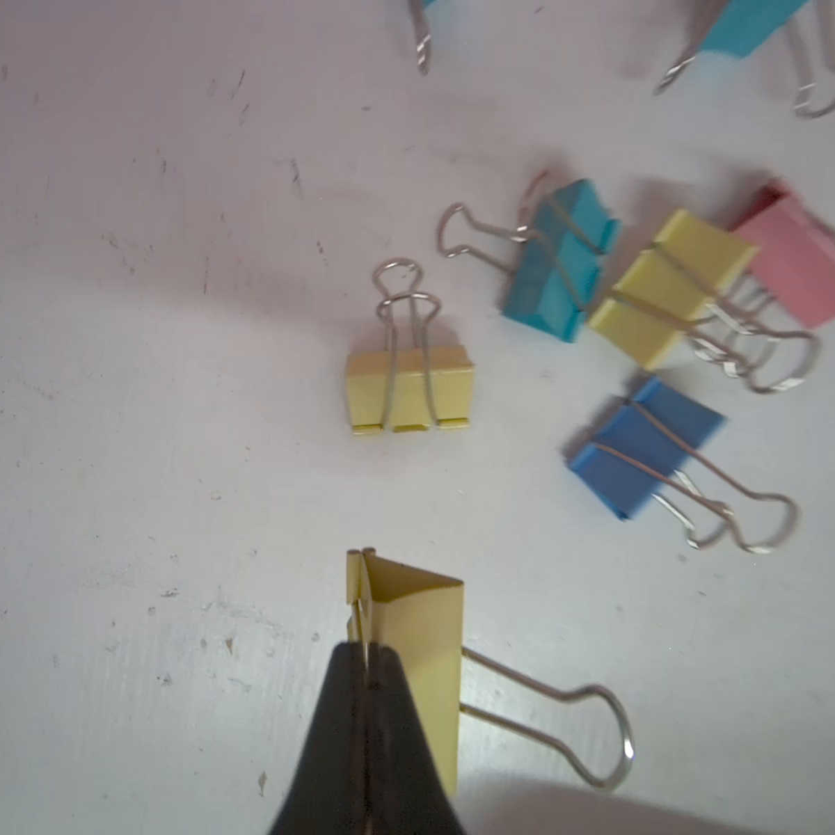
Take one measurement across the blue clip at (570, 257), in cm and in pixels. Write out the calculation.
True size ≈ 3.3 cm
Endpoints: (527, 240), (600, 270)
Apparent size = √((600 − 527)² + (270 − 240)²) = 79 px
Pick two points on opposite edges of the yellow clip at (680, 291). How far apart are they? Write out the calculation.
True size ≈ 3.2 cm
Endpoints: (638, 257), (705, 312)
Apparent size = √((705 − 638)² + (312 − 257)²) = 87 px
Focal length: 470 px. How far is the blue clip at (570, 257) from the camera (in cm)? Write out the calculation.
Distance = focal length × true size ÷ apparent size = 470 × 3.3 ÷ 79 = 19.6 cm
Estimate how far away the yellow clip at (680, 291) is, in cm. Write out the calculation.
Distance = focal length × true size ÷ apparent size = 470 × 3.2 ÷ 87 = 17.3 cm
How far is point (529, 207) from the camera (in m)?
0.202
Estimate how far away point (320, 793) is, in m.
0.061
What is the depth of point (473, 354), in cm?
20.6
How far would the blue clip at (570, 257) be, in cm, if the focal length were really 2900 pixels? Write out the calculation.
Distance = focal length × true size ÷ apparent size = 2900 × 3.3 ÷ 79 = 121.1 cm
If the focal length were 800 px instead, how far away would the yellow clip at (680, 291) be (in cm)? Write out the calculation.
Distance = focal length × true size ÷ apparent size = 800 × 3.2 ÷ 87 = 29.4 cm
